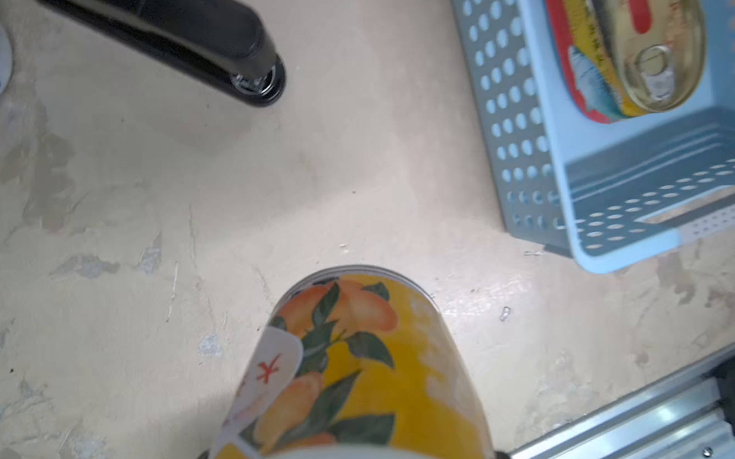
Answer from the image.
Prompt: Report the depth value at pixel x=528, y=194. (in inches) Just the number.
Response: 9.4

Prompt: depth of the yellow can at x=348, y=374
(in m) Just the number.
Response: 0.070

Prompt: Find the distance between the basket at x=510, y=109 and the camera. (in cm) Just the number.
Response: 23.2

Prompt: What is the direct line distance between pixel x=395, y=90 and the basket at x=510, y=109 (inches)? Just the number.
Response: 3.1

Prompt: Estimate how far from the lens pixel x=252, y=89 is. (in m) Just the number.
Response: 0.244

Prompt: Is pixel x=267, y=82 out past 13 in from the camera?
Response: no

